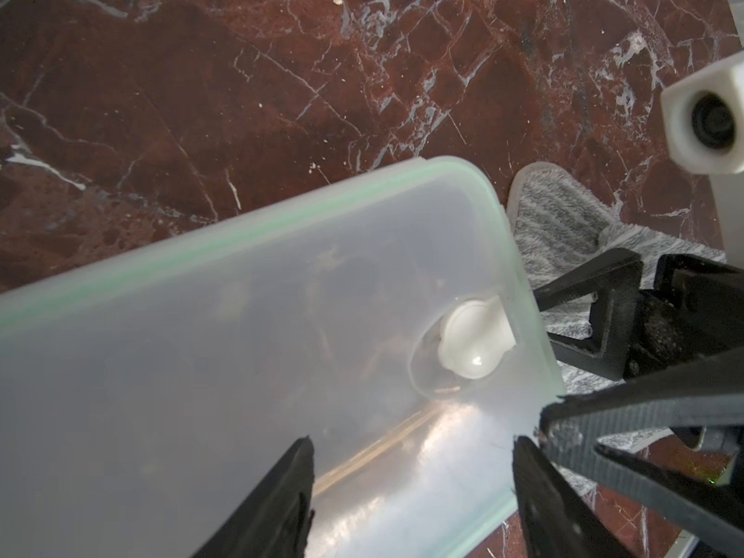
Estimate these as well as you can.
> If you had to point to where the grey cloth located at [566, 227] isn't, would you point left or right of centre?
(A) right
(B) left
(B) left
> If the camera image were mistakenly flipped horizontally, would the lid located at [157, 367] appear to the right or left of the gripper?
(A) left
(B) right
(B) right
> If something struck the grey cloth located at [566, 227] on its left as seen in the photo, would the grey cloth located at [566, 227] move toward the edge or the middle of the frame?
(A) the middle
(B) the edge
(B) the edge
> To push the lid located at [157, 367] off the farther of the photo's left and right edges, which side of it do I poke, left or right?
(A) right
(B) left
(B) left
